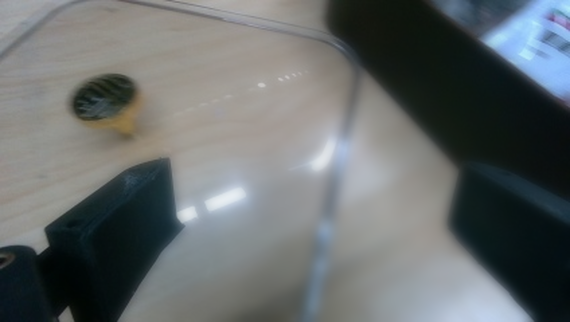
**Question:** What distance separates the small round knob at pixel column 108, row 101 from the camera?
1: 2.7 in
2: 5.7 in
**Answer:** 2

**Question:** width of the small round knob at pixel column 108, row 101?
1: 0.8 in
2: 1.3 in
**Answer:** 2

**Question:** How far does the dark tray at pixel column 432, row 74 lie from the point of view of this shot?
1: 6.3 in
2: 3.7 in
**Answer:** 1

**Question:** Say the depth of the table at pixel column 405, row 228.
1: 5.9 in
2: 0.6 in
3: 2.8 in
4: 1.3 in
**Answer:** 1

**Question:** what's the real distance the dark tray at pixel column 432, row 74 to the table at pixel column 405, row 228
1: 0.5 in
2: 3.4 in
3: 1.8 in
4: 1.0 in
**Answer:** 2

